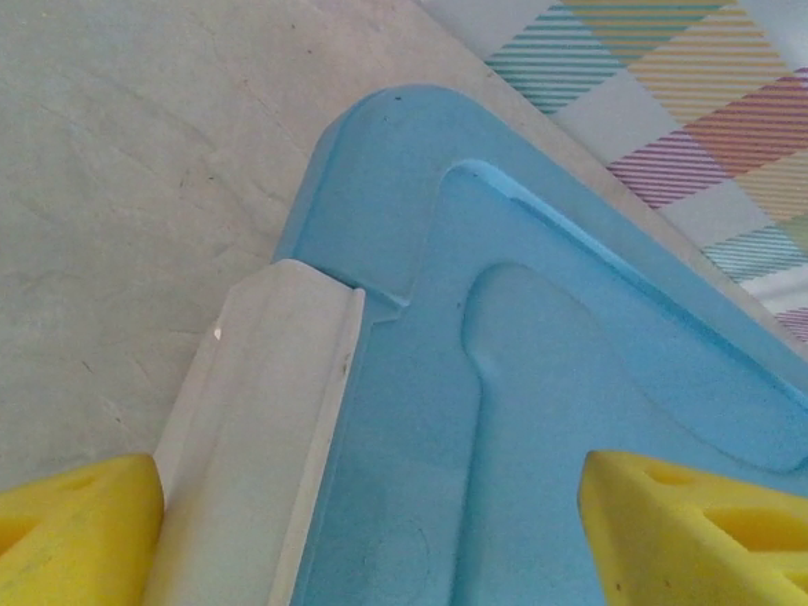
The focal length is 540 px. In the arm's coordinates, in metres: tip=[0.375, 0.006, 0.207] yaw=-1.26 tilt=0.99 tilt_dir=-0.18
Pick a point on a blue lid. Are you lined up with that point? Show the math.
Blue lid: at (536, 336)
Going straight down, the gripper lands at: (120, 487)
Offset right in the picture ≈ 0.071 m
Offset up in the picture ≈ 0.040 m
Picture right, in the arm's axes = (cos(yaw), sin(yaw)) = (cos(-1.26), sin(-1.26)) = (0.306, -0.952)
Picture up, in the arm's axes = (-sin(yaw), cos(yaw)) = (0.952, 0.306)
Move = offset right × picture right + offset up × picture up = 0.071 × (0.306, -0.952) + 0.040 × (0.952, 0.306) = (0.060, -0.055) m
Goal = tip + move = (0.375, 0.006) + (0.060, -0.055) = (0.435, -0.049) m
Distance to move = √(0.060² + (-0.055)²) = 0.081 m
Lined up (within 0.02 m)? 0.081 ≥ 0.02, so no
